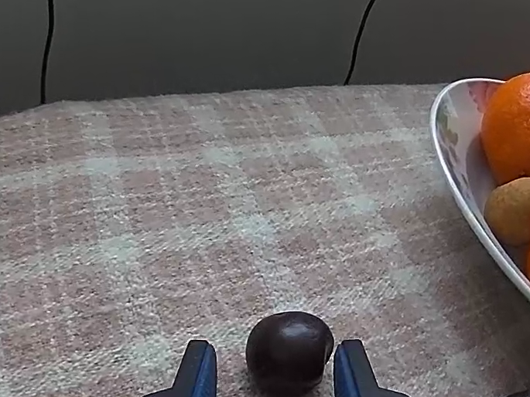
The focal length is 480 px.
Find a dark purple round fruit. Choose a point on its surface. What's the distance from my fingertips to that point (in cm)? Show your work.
Where the fingertips would meet: pixel (274, 356), depth ≈ 13.1 cm
Dark purple round fruit: pixel (286, 344), depth ≈ 12.4 cm
Ahead = object depth - fingertip depth = 12.4 - 13.1 = -0.7 cm
Right of the fingertips ≈ 0.3 cm
Down from the fingertips ≈ -0.5 cm
Straight-line distance = √(ahead² + right² + down²) = √((-0.7)² + 0.3² + (-0.5)²) = 0.9 cm
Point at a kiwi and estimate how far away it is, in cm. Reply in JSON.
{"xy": [518, 208], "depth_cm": 16.8}
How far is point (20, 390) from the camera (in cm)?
11.3
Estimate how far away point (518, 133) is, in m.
0.18
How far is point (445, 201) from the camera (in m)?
0.21
